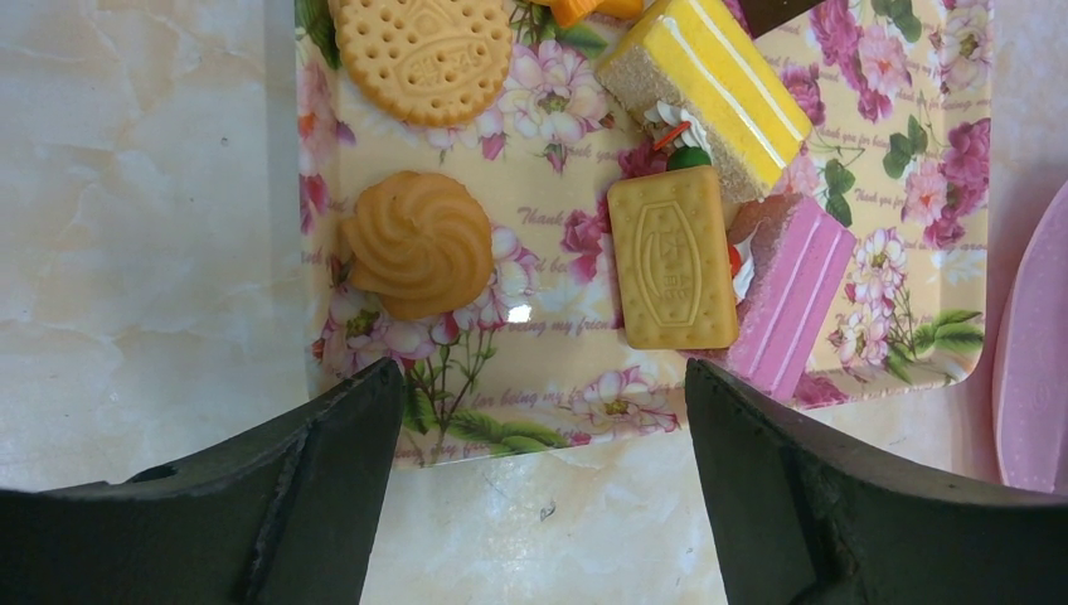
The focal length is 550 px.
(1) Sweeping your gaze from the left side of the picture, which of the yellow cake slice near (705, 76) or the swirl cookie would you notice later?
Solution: The yellow cake slice.
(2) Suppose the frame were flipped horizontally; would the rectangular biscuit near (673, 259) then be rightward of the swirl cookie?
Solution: No.
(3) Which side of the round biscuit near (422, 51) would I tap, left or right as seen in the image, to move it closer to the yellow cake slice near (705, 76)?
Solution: Left.
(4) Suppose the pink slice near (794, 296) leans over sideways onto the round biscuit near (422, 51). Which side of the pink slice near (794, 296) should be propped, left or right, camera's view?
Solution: Left.
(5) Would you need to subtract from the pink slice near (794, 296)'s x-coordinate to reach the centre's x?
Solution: Yes.
